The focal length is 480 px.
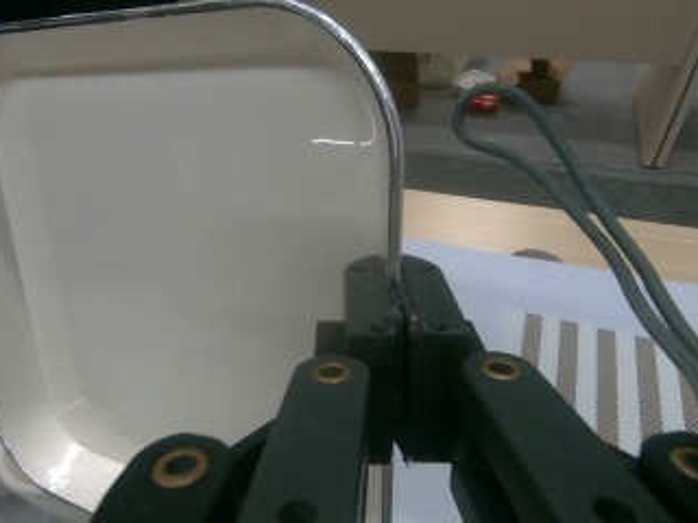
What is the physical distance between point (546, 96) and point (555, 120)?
0.571ft

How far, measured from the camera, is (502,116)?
1.855m

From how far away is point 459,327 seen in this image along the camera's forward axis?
78 millimetres

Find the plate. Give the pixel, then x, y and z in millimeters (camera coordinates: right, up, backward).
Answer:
(177, 251), at (-62, 4, -170)

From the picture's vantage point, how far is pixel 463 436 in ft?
0.246

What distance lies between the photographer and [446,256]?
14.64 inches

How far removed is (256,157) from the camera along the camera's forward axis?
151mm

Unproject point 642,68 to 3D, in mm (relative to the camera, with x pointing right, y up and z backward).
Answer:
(1113, 733, -1796)

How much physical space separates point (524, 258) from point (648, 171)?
4.755ft

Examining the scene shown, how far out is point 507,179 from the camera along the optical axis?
1.555 metres

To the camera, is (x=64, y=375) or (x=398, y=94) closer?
(x=64, y=375)

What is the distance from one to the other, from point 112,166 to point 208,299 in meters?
0.060

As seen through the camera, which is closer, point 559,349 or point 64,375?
point 64,375

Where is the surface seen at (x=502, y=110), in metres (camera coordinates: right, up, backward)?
(0.613, 0.605, -1.893)

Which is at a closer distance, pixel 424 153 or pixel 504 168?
pixel 504 168

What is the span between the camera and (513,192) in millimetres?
1503

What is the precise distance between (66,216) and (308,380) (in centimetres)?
15.6

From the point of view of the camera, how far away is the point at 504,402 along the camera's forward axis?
0.063 meters
